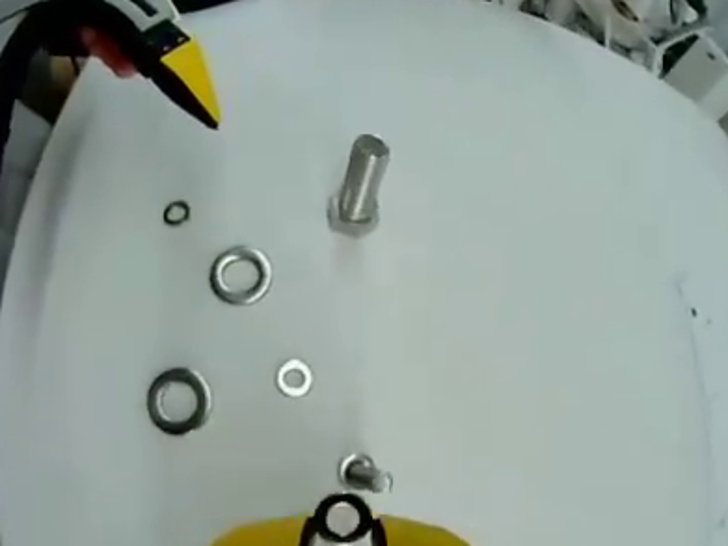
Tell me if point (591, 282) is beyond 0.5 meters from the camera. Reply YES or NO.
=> NO.
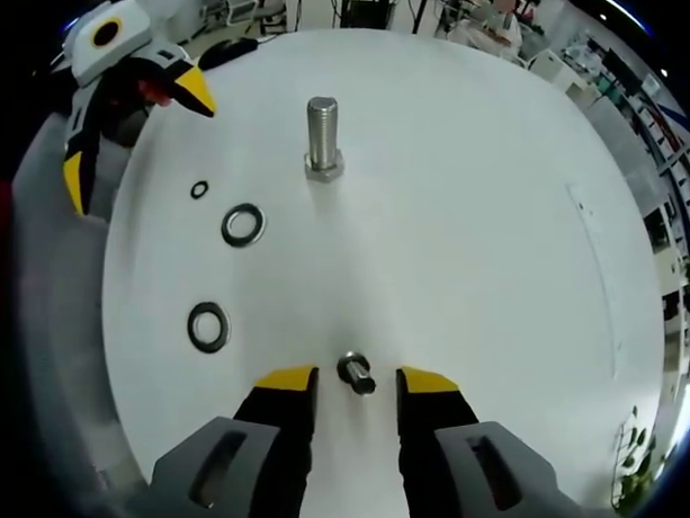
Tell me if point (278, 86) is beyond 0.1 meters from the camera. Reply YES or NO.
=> YES.
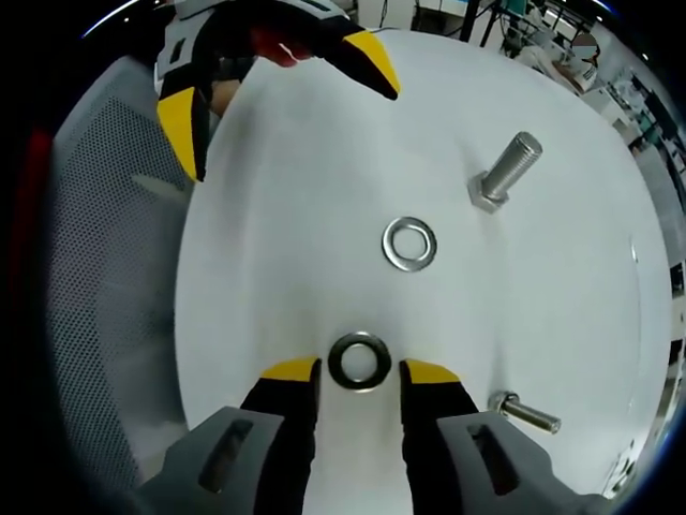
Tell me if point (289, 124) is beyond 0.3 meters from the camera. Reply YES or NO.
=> NO.
